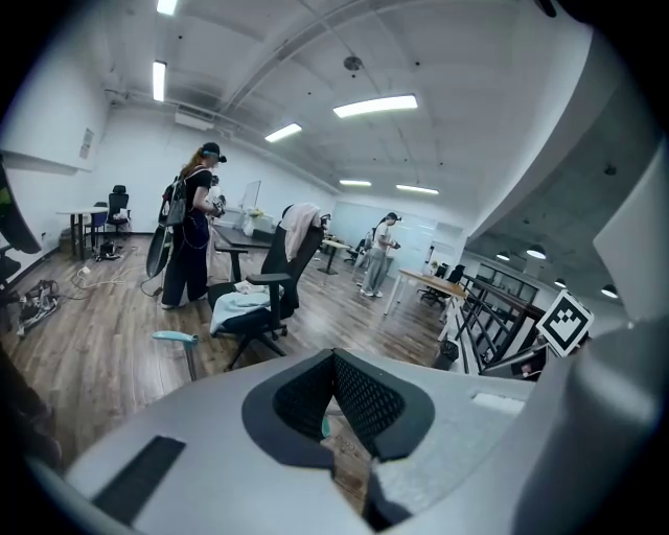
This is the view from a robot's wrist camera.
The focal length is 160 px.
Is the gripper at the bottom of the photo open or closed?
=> Partly open
Can you tell how far the spot at x=340, y=297 is from the camera? Reply in plain English.
=> The spot at x=340, y=297 sits about 2.62 m away.
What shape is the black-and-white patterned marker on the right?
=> Square, tilted like a diamond
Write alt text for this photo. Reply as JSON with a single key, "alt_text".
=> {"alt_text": "Wide-angle view from a gripper of a bright office with a wood-look floor, desks, office chairs and people standing."}
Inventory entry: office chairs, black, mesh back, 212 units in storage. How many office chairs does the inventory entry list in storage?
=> The entry lists 212 units in storage.
